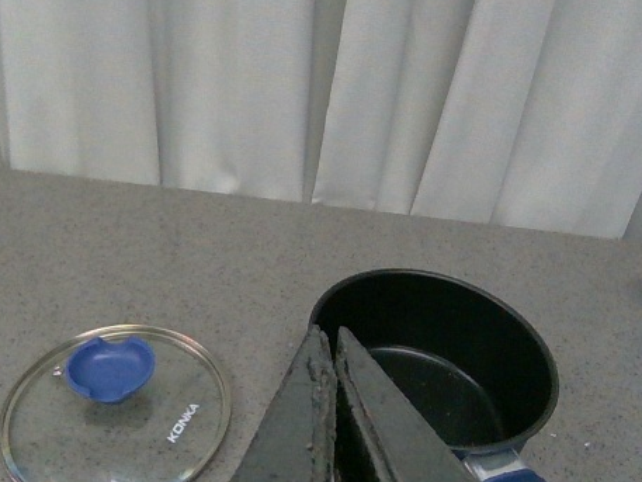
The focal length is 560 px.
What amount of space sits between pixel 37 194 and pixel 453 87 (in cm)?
50.2

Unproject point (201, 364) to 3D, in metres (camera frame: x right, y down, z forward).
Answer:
(-0.100, 0.104, 0.463)

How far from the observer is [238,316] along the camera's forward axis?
0.519m

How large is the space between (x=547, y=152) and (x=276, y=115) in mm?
318

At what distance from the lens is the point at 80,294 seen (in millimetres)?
519

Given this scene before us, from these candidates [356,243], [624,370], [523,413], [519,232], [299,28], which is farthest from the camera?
[519,232]

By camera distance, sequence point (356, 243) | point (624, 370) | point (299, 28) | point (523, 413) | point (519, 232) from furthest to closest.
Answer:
point (519, 232) → point (356, 243) → point (299, 28) → point (624, 370) → point (523, 413)

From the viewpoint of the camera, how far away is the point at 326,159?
669 mm

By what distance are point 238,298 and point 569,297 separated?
1.146ft

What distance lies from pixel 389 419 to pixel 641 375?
537 mm

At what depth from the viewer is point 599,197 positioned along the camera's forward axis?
704mm

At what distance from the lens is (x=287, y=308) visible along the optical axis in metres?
0.539

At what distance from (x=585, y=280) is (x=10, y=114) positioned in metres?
0.706

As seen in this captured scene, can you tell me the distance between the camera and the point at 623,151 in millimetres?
671

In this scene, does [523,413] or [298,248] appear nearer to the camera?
[523,413]

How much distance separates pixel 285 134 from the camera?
2.163 feet

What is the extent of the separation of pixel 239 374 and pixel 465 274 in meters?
0.286

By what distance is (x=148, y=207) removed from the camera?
66.3 cm

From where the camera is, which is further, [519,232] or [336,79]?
[519,232]

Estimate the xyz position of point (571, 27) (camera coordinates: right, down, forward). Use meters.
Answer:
(0.258, -0.222, 0.605)

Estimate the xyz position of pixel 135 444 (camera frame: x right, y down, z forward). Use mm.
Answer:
(-133, 147, 391)

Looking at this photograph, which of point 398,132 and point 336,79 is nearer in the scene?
point 336,79

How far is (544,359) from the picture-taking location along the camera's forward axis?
1.330ft
